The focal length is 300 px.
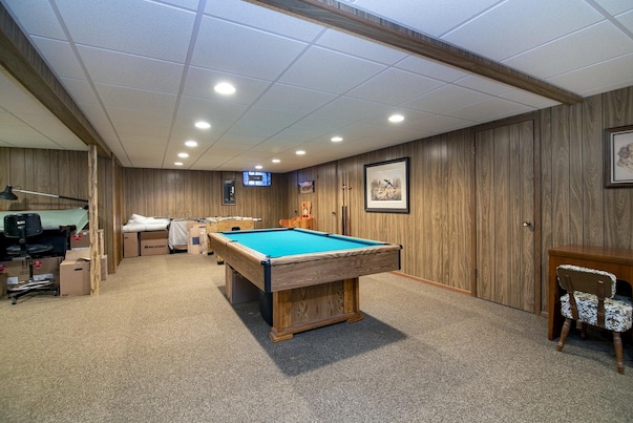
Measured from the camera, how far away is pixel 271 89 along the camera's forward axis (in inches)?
104

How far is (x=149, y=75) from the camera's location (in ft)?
7.61

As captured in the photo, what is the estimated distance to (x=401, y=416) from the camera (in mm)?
1812

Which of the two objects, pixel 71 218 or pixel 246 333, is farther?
pixel 71 218

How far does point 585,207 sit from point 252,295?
3859 millimetres

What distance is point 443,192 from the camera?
14.5 feet

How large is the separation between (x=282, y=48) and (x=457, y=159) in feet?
10.5

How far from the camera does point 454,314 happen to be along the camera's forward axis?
3.39 m

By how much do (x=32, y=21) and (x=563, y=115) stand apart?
440cm

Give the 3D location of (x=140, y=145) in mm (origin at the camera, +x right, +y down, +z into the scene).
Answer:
(-2922, -1100, 5026)

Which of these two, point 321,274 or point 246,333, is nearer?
point 321,274

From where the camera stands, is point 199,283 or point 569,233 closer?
point 569,233

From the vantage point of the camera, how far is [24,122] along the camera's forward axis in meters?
3.77

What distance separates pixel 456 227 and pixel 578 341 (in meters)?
1.87

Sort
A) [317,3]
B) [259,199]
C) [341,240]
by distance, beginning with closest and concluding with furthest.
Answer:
[317,3] → [341,240] → [259,199]

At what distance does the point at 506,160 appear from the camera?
142 inches

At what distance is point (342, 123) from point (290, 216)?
5982mm

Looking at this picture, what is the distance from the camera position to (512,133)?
3531 millimetres

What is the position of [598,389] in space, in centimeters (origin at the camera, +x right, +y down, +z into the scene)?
(193, 122, 201)

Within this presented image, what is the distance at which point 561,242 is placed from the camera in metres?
3.13

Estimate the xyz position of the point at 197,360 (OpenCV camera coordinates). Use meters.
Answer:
(-0.98, 1.23, 2.52)

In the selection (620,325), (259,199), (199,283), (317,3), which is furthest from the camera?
(259,199)

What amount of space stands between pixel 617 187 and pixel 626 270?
903 millimetres
